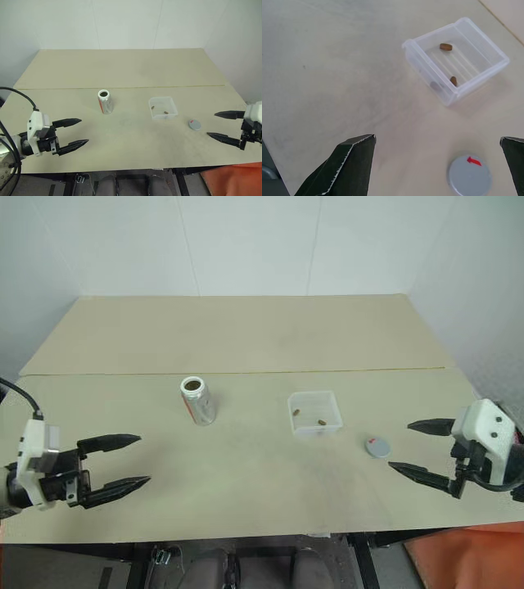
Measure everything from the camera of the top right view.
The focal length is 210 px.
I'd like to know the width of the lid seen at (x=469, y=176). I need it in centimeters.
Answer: Approximately 4.9 cm.
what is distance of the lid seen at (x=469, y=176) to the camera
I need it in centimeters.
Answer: About 22.6 cm.
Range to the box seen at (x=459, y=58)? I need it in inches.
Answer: 12.1 in or so.
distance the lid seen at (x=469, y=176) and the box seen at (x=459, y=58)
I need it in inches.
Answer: Best guess: 6.9 in.
